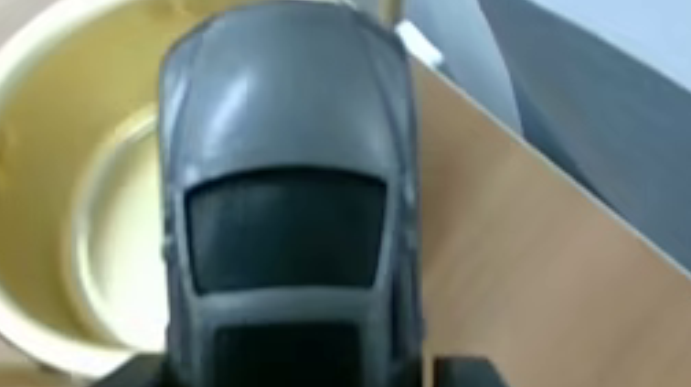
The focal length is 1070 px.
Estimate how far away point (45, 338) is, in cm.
33.4
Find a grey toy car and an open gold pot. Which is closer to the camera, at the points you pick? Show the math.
Grey toy car: at (283, 262), depth ≈ 10.4 cm
Open gold pot: at (39, 185), depth ≈ 41.2 cm
Depths: 10.4 < 41.2
Closer: grey toy car
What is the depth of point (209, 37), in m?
0.11
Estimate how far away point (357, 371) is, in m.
0.10
